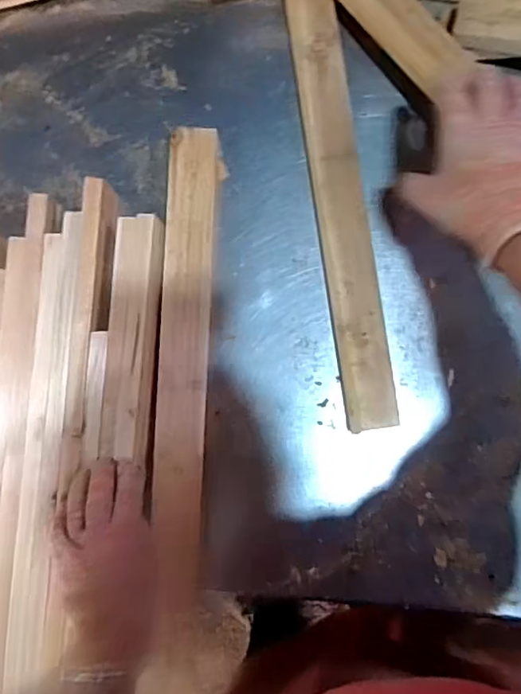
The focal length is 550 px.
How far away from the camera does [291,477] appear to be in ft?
1.89

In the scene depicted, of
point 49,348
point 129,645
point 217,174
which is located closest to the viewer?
point 129,645

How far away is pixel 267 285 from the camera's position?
588 mm

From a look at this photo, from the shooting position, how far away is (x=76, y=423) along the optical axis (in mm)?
533

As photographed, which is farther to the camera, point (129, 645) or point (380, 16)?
point (380, 16)

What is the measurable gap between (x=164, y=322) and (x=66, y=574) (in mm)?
250

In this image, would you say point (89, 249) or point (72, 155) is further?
point (72, 155)

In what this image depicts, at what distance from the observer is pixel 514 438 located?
560 mm

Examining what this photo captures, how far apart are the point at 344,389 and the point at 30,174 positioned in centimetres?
42.1

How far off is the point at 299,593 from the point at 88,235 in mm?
423

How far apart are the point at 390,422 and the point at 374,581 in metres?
0.17

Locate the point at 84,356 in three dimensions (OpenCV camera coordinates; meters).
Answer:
(-0.174, 0.009, 0.540)

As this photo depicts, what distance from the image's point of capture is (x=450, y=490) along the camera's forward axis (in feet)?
1.85

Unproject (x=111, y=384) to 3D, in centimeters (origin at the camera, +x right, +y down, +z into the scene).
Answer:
(-14.7, 3.7, 53.5)

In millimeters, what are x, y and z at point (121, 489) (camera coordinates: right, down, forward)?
(-126, 130, 495)

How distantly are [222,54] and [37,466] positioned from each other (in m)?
0.49

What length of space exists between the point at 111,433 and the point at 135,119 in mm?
348

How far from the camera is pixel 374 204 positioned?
0.59m

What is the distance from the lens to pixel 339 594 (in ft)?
1.83

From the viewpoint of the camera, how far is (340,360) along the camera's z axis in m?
0.57

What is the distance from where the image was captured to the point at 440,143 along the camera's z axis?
470mm

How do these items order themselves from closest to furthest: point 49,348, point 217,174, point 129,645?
point 129,645 → point 49,348 → point 217,174
